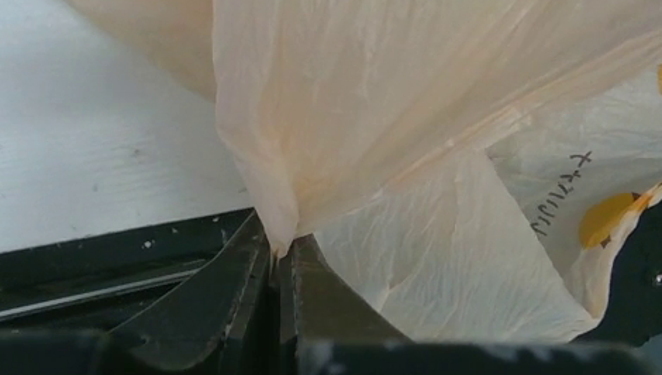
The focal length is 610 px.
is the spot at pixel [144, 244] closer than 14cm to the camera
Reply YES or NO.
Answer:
NO
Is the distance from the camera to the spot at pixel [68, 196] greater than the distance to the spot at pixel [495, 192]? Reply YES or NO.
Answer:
YES
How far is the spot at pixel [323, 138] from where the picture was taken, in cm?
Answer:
15.6
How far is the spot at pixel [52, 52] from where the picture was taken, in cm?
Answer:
25.3
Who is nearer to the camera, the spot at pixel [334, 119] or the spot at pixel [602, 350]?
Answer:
spot at pixel [602, 350]
